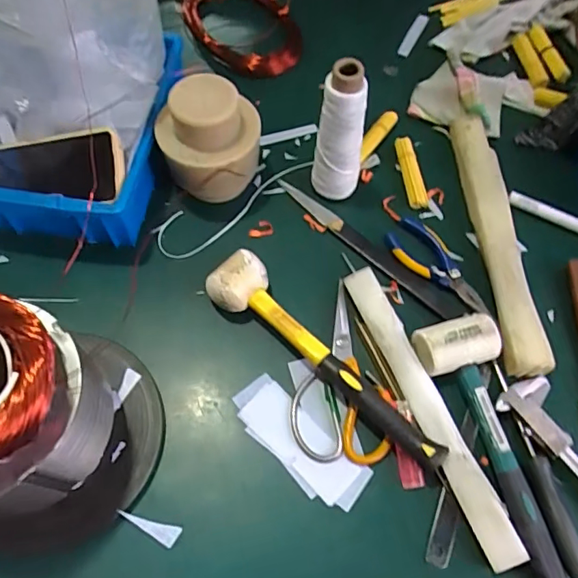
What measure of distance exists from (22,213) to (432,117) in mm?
516

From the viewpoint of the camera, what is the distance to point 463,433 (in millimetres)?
501

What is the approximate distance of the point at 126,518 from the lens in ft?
1.492

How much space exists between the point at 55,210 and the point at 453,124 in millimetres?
497

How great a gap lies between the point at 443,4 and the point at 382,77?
0.662ft

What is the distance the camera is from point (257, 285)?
1.753ft

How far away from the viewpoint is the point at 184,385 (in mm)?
523

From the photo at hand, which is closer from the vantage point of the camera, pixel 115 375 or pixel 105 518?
pixel 105 518

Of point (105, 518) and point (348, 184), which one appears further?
point (348, 184)

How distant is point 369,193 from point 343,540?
0.387 meters

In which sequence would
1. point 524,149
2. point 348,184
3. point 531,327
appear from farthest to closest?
point 524,149 > point 348,184 > point 531,327

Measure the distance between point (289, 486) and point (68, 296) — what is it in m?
0.310

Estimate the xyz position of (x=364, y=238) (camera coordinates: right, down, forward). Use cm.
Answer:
(8.8, -5.9, 59.7)

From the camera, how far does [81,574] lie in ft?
1.457

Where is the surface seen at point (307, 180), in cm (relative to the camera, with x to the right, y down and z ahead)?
(2.4, -13.6, 64.0)

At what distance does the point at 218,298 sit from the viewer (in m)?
0.525

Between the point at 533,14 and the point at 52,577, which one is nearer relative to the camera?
the point at 52,577

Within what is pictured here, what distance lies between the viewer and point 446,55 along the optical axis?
29.01 inches

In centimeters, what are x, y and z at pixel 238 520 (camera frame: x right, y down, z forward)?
(-4.6, 20.9, 46.3)

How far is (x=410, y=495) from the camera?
1.532 feet

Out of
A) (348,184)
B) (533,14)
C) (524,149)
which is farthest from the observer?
(533,14)

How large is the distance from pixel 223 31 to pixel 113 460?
24.50 inches

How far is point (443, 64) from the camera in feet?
2.389
